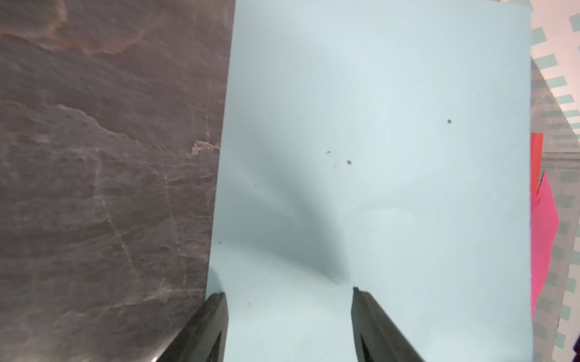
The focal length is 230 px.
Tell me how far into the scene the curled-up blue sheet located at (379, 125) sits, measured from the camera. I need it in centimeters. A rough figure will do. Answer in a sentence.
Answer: The curled-up blue sheet located at (379, 125) is at a depth of 11 centimetres.
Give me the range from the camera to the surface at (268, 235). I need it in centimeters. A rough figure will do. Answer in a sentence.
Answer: In this image, the depth of the surface at (268, 235) is roughly 10 centimetres.
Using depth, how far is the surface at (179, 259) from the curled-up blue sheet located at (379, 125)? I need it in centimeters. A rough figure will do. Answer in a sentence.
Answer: The straight-line distance between the surface at (179, 259) and the curled-up blue sheet located at (379, 125) is 10 centimetres.
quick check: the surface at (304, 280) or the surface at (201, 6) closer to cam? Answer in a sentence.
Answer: Between the surface at (304, 280) and the surface at (201, 6), the lens is nearest to the surface at (201, 6).
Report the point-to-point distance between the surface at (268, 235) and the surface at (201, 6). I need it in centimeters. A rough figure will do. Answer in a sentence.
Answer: The surface at (268, 235) and the surface at (201, 6) are 9 centimetres apart.
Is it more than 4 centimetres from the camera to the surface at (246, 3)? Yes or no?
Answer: Yes
